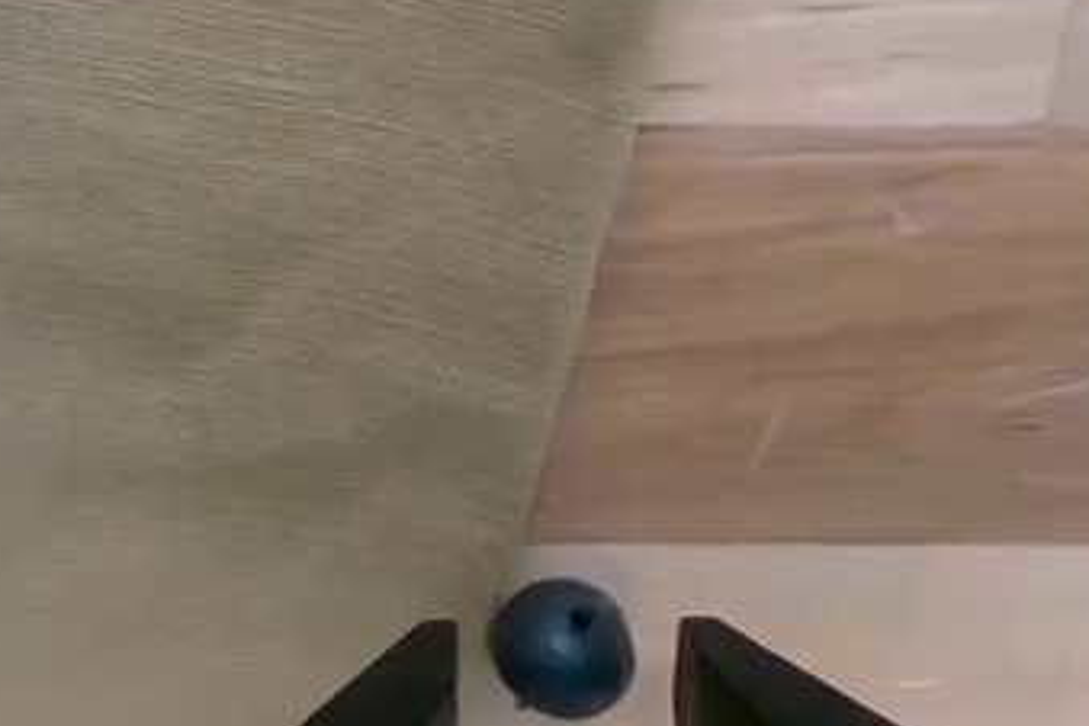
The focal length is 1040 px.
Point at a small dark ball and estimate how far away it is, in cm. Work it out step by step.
Location: (560, 624)
Endpoints: (541, 584), (585, 718)
Apparent span = √((585 - 541)² + (718 - 584)²) = 141 px
Actual span ≈ 1.5 cm
Distance = focal length × actual span / apparent span = 1040 × 1.5 / 141 = 11.1 cm
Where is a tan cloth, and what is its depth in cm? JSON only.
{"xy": [17, 229], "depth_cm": 9.5}
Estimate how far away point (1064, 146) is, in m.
0.095
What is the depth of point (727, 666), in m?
0.091
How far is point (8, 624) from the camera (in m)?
0.117
